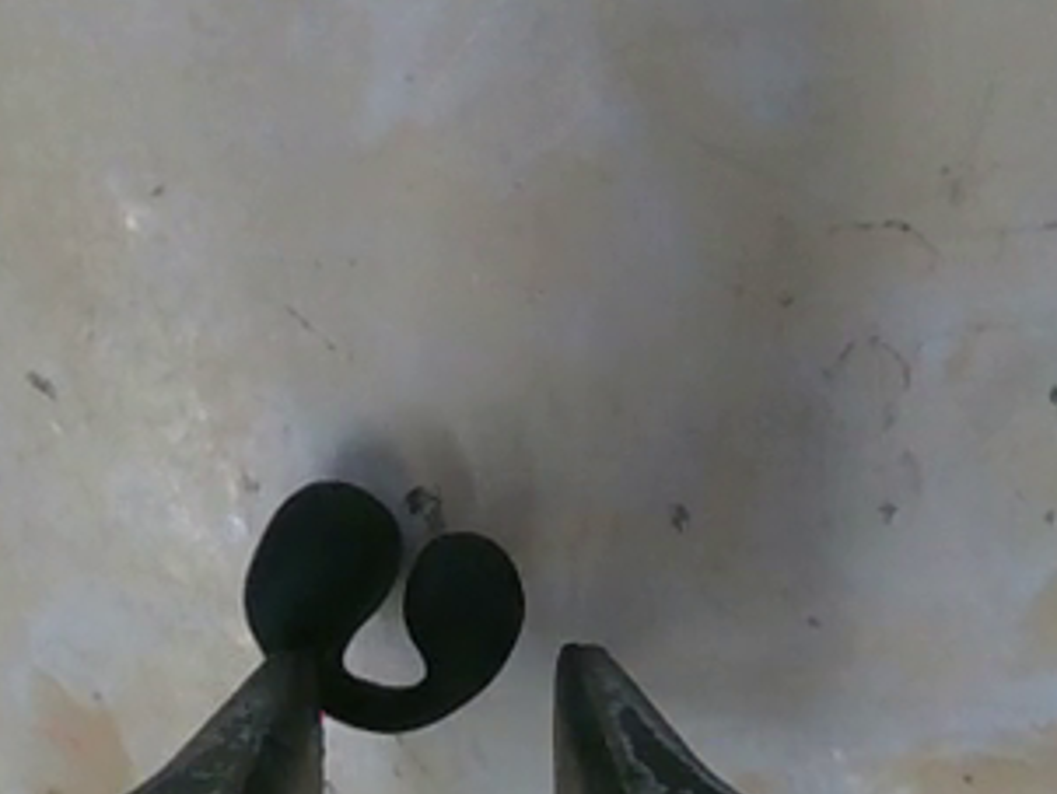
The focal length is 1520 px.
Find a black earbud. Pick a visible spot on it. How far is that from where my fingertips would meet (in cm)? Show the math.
Where the fingertips would meet: pixel (439, 678), depth: about 14.9 cm
Black earbud: pixel (330, 554), depth: about 15.0 cm
Ahead = object depth - fingertip depth = 15.0 - 14.9 = 0.1 cm
Right of the fingertips: about -1.1 cm
Down from the fingertips: about -1.2 cm
Total distance = sqrt(ahead^2 + right^2 + down^2) = sqrt(0.1^2 + (-1.1)^2 + (-1.2)^2) = 1.6 cm
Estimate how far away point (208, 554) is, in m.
0.163
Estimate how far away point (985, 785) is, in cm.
14.6
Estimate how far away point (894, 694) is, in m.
0.146
